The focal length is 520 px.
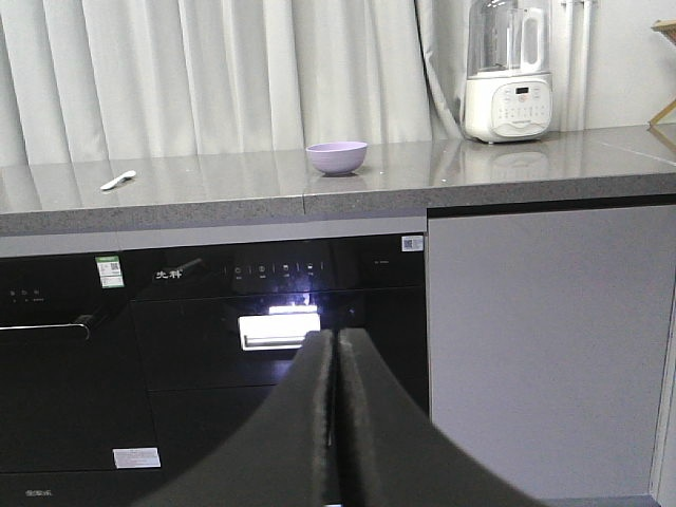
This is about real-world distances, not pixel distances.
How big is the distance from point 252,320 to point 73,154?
93.9cm

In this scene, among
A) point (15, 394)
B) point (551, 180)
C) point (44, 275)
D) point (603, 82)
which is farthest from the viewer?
point (603, 82)

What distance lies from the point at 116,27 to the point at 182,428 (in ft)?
3.623

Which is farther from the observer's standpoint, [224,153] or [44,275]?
[224,153]

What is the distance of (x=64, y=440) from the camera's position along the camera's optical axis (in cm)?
116.0

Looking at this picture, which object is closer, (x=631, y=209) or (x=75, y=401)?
(x=631, y=209)

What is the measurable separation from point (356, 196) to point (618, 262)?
0.507m

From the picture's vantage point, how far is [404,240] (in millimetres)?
997

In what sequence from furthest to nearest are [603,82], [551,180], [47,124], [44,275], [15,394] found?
[47,124] > [603,82] > [15,394] > [44,275] > [551,180]

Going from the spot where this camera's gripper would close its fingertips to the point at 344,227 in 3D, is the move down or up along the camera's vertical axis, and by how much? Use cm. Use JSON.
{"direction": "up", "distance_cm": 4.7}

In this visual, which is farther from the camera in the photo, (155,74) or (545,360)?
(155,74)

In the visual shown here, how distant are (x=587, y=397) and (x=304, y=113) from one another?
3.411ft

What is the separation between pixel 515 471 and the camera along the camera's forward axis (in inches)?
45.40

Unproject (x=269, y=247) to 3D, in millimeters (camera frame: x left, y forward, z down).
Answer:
(128, 1011, 21)

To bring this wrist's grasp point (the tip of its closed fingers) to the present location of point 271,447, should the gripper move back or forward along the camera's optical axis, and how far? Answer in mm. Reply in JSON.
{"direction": "back", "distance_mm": 49}

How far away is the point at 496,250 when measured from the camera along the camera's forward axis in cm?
99.3

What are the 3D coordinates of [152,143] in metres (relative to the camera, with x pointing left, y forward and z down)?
(0.559, 1.608, -0.285)

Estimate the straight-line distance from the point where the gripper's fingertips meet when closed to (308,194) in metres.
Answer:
0.851

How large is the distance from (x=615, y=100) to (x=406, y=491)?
1.687 m

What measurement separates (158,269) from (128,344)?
183 mm

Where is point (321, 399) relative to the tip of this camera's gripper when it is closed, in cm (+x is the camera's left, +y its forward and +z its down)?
(0.3, -3.4, -0.3)

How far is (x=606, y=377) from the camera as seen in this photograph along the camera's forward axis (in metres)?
1.071

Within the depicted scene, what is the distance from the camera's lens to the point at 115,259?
1028 millimetres

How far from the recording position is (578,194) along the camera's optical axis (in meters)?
0.940

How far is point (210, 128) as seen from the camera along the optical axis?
157.4 cm

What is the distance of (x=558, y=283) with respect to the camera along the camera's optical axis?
39.72 inches

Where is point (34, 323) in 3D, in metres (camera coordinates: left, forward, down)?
(0.611, 1.073, 0.176)
